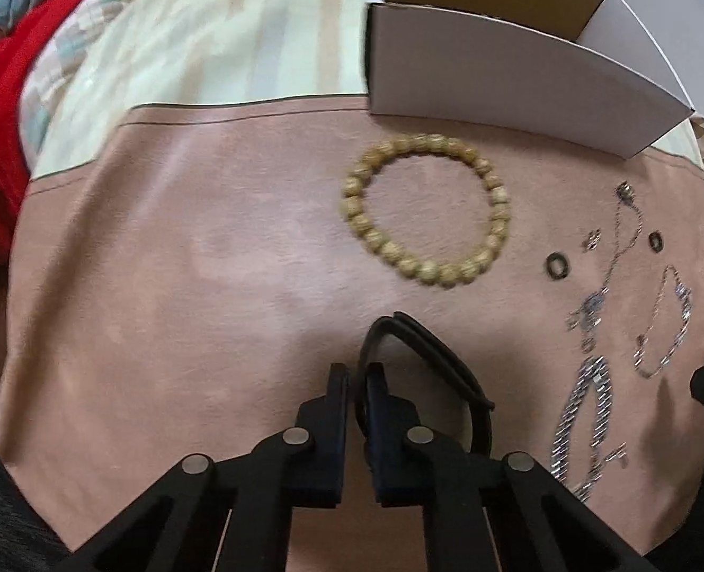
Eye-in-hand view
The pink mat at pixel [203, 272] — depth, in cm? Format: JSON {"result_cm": 14}
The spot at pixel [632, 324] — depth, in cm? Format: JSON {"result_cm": 13}
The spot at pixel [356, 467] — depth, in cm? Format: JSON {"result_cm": 13}
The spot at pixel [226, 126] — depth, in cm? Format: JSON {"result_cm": 15}
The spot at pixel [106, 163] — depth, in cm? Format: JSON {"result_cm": 13}
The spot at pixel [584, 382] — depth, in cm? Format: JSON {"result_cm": 13}
